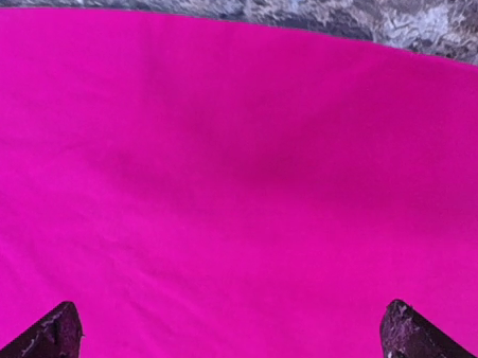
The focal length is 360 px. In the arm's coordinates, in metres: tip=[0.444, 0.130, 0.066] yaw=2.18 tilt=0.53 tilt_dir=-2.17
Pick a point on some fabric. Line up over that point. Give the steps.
Fabric: pixel (231, 189)
Where the gripper would land: (257, 270)
Error right in the picture ≈ -0.011 m
Error up in the picture ≈ 0.035 m
Picture right, in the arm's axes = (cos(yaw), sin(yaw)) = (cos(2.18), sin(2.18)) = (-0.572, 0.820)
Picture up, in the arm's axes = (-sin(yaw), cos(yaw)) = (-0.820, -0.572)
Move = error right × picture right + error up × picture up = -0.011 × (-0.572, 0.820) + 0.035 × (-0.820, -0.572) = (-0.022, -0.029) m
Target = tip + move = (0.444, 0.130) + (-0.022, -0.029) = (0.422, 0.101) m
Distance to move = √((-0.022)² + (-0.029)²) = 0.036 m
Lined up already (within 0.02 m)? 0.036 ≥ 0.02, so no
